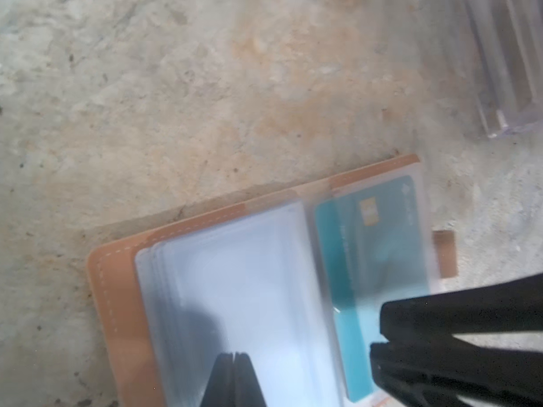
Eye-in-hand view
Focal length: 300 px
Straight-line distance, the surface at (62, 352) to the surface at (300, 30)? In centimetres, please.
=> About 14.2 centimetres
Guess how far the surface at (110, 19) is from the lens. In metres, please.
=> About 0.090 metres
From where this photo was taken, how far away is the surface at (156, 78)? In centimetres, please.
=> About 9.8 centimetres
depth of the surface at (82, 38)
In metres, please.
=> About 0.086 metres
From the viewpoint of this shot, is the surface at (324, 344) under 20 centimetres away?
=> Yep
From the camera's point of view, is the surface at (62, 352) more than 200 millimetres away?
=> Nope
